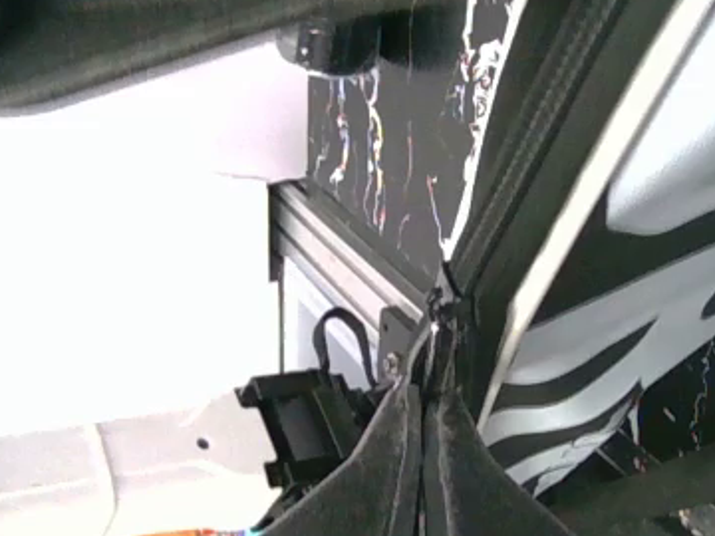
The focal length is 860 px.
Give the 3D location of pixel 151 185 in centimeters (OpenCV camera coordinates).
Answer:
(-16.7, -6.7, 72.7)

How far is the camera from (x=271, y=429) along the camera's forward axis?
0.471 meters

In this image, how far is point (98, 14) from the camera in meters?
0.104

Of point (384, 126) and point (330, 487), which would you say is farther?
point (384, 126)

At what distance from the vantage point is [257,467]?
45.3cm

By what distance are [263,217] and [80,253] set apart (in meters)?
0.157

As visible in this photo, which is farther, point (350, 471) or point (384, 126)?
point (384, 126)

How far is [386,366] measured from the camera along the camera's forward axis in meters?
0.619

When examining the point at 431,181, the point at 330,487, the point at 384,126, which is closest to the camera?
the point at 330,487

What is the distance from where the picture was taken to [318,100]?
668 mm

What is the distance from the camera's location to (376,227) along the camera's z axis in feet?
2.019

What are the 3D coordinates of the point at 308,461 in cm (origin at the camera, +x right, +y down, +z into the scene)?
(-2.5, 10.5, 46.7)

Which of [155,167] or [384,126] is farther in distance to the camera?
[155,167]

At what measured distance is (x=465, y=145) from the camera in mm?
491

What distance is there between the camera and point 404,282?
0.592 metres

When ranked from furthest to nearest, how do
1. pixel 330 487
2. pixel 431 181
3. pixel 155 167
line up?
pixel 155 167, pixel 431 181, pixel 330 487

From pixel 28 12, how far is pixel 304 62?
433 millimetres

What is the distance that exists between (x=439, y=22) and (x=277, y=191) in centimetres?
31.6

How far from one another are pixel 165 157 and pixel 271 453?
33.9cm

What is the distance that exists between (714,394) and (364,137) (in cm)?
33.0

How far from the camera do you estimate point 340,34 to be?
1.699 ft

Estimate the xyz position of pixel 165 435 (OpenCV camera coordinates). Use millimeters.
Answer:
(-96, 85, 442)

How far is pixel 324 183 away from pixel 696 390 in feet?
1.274
